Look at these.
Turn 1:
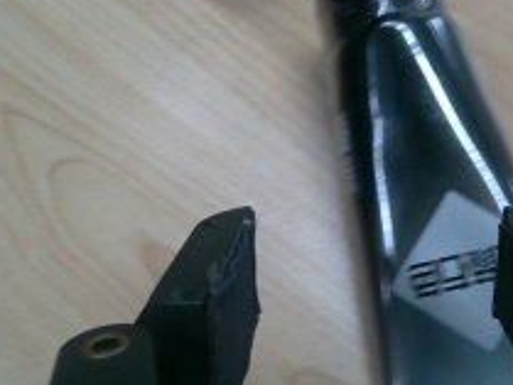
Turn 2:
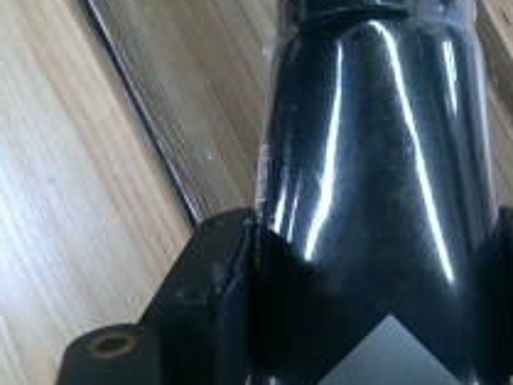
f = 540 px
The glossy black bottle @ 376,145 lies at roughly 0.083 metres from the camera.
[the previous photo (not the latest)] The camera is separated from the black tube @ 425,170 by 0.130 metres.
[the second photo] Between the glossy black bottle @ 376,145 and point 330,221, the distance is 0.014 metres.
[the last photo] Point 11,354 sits 0.251 metres from the camera.
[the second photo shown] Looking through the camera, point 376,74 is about 0.085 metres away.
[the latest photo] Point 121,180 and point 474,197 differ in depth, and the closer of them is point 474,197.
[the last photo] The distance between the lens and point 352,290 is 0.078 metres.
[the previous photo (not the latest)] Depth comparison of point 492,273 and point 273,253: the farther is point 273,253.
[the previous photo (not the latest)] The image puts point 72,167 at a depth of 0.177 metres.
